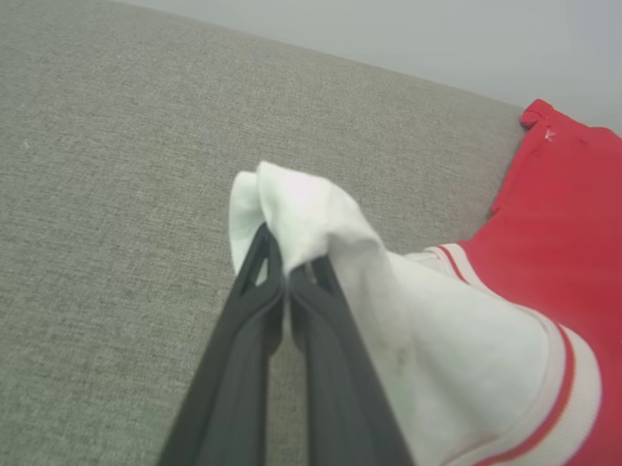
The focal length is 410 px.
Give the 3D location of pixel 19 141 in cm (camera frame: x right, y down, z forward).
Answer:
(-15.6, -4.9, 20.4)

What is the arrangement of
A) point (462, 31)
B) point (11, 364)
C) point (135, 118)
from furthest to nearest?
point (462, 31) → point (135, 118) → point (11, 364)

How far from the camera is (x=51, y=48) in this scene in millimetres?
276

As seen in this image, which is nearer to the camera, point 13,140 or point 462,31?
point 13,140

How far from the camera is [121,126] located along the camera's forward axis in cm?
22.9

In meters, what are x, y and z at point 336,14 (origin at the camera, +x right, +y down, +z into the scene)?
(0.034, -0.295, 0.521)

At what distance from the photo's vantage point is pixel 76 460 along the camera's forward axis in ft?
0.42

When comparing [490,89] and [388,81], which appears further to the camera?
[490,89]

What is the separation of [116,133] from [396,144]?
183mm

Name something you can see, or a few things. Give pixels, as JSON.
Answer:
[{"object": "white sleeve", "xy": [475, 348]}]

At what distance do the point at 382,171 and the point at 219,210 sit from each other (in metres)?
0.11

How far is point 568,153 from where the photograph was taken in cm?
33.0

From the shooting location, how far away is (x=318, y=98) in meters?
0.31

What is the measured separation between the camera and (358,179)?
24.7 cm

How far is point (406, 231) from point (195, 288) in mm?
118

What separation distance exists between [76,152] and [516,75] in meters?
0.58

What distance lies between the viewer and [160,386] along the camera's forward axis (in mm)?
147

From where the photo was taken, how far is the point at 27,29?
29.2 centimetres
